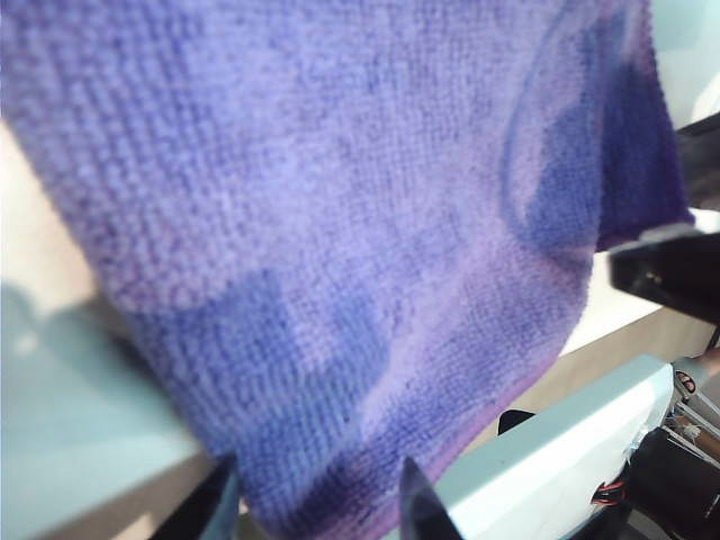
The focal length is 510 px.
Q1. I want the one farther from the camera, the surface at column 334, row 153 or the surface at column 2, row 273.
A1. the surface at column 334, row 153

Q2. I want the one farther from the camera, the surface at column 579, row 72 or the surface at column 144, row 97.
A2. the surface at column 579, row 72

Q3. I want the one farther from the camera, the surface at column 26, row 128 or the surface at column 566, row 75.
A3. the surface at column 566, row 75

